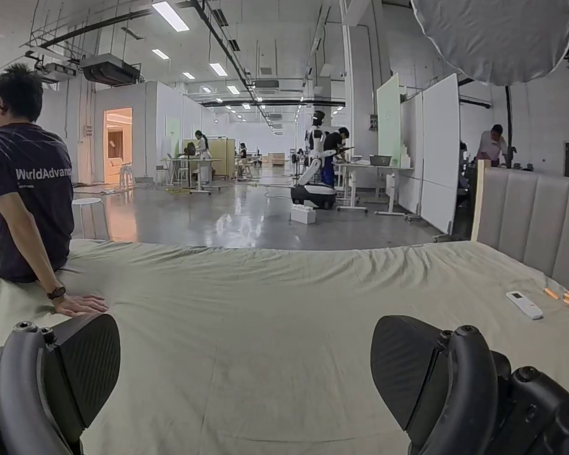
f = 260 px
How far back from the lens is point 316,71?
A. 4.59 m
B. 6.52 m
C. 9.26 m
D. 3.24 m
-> B. 6.52 m
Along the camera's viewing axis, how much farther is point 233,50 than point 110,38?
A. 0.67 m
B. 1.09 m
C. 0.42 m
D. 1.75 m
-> D. 1.75 m
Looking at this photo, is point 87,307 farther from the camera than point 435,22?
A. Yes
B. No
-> B. No
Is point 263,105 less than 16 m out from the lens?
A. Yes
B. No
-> A. Yes
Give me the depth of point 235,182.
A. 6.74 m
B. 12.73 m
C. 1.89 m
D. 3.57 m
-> A. 6.74 m
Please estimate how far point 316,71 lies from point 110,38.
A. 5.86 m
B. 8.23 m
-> A. 5.86 m
